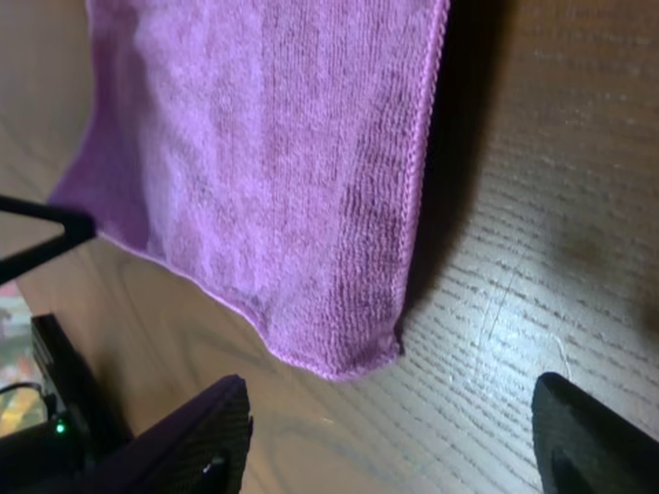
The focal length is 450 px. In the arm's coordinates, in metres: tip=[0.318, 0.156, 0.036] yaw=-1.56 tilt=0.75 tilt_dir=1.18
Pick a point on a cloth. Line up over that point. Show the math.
Cloth: at (245, 173)
Where the gripper would land: (498, 341)
Offset right in the picture ≈ -0.129 m
Offset up in the picture ≈ 0.049 m
Picture right, in the arm's axes = (cos(yaw), sin(yaw)) = (cos(-1.56), sin(-1.56)) = (0.011, -1.000)
Picture up, in the arm's axes = (-sin(yaw), cos(yaw)) = (1.000, 0.011)
Move = offset right × picture right + offset up × picture up = -0.129 × (0.011, -1.000) + 0.049 × (1.000, 0.011) = (0.048, 0.130) m
New position = tip + move = (0.318, 0.156) + (0.048, 0.130) = (0.366, 0.286) m
Distance to move = √(0.048² + 0.130²) = 0.139 m
Already lined up (within 0.02 m)? 0.139 ≥ 0.02, so no
